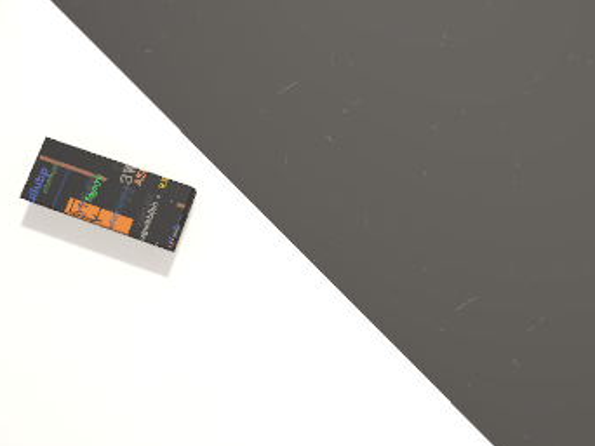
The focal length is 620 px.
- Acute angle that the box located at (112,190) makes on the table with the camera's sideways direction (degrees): 19 degrees
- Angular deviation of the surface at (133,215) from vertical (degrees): 90 degrees
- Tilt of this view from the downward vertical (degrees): 8 degrees
